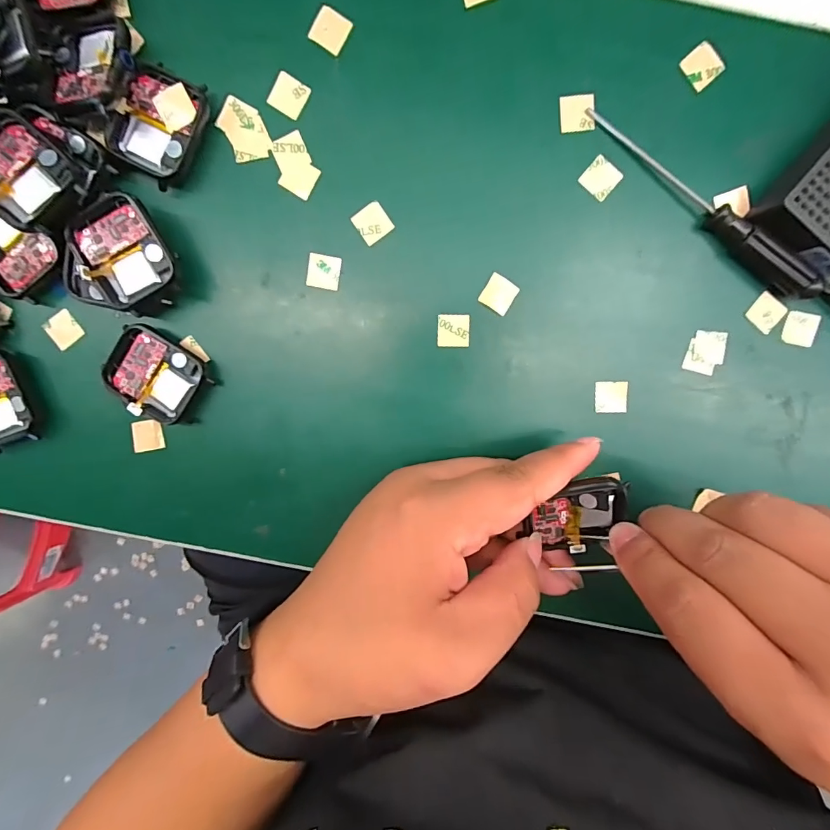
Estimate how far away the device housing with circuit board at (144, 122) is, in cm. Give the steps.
Edges: (182, 79), (136, 170)
Actual size ≈ 4.6 cm
Size in pixels = √((182 − 136)² + (170 − 79)²) = 102 px
Focal length ≈ 430 px
Depth = focal length × actual size / size in pixels = 430 × 4.6 / 102 = 19.4 cm
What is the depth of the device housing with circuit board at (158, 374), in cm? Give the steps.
Edges: (112, 349), (191, 404)
Actual size ≈ 4.6 cm
Size in pixels = √((191 − 112)² + (404 − 349)²) = 96 px
Depth = focal length × actual size / size in pixels = 430 × 4.6 / 96 = 20.6 cm
